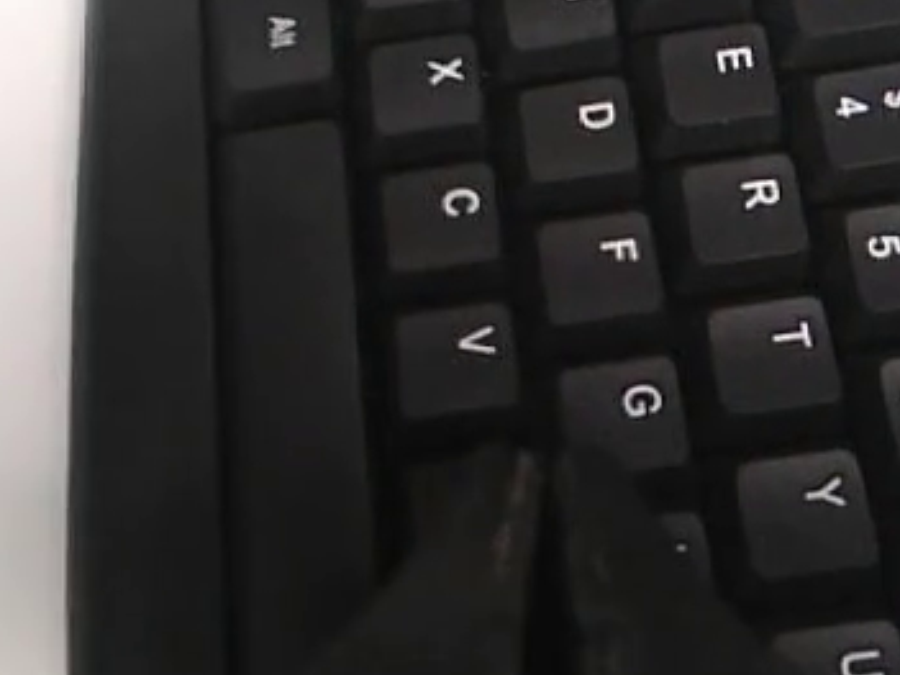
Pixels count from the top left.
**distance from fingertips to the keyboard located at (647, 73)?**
approx. 7.5 cm

